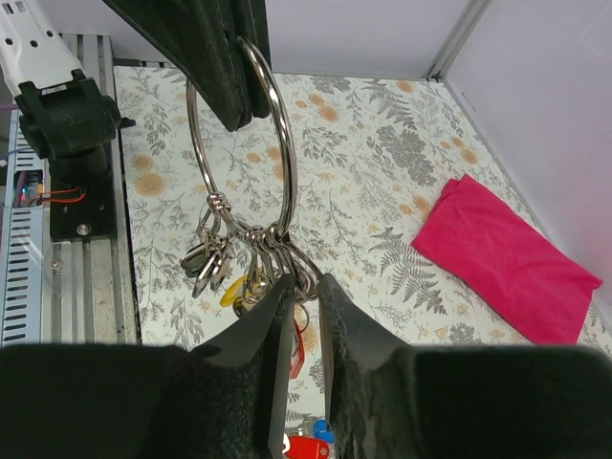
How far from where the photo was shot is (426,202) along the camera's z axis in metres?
0.657

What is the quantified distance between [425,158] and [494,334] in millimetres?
343

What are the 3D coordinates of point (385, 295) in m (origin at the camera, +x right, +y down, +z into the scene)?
(0.108, 0.088, 0.532)

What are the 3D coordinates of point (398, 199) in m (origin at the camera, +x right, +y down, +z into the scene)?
(0.152, -0.059, 0.639)

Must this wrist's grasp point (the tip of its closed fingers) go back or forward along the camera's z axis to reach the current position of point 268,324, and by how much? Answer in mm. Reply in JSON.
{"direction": "back", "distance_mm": 58}

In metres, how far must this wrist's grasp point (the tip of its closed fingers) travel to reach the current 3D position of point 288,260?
0.011

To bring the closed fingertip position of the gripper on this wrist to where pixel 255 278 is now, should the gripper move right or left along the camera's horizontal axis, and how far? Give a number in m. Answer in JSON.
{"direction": "left", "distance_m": 0.024}

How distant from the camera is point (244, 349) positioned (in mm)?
75

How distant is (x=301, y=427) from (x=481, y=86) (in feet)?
2.582

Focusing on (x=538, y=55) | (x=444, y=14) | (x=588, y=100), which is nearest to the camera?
(x=588, y=100)

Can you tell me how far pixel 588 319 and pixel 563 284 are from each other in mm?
73

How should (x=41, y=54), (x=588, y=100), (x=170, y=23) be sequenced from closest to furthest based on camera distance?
(x=170, y=23)
(x=41, y=54)
(x=588, y=100)

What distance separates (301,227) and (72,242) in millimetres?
295

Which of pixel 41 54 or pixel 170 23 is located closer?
pixel 170 23

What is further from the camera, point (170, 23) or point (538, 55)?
point (538, 55)

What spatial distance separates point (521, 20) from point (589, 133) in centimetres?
26.6

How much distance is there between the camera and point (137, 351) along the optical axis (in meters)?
0.034

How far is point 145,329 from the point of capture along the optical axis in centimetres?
41.8

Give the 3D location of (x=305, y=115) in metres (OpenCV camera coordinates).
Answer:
(-0.007, -0.217, 0.685)

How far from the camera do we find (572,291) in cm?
61.9

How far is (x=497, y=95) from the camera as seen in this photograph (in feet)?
2.594

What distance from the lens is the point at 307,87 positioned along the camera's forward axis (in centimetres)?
73.0

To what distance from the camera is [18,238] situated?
429 millimetres

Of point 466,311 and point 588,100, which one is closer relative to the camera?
point 466,311

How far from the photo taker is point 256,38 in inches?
4.76

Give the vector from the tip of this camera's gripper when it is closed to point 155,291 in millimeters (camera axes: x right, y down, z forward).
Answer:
(-182, 50, 294)

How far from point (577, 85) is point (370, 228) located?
45.2cm
